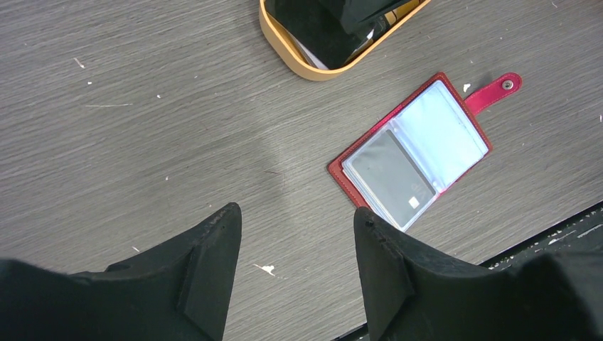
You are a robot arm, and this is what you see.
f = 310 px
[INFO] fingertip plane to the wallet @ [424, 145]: 13.7 cm.
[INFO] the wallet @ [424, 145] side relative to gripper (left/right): Right.
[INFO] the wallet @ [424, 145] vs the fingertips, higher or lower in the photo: Higher.
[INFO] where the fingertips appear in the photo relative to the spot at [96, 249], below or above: Above.
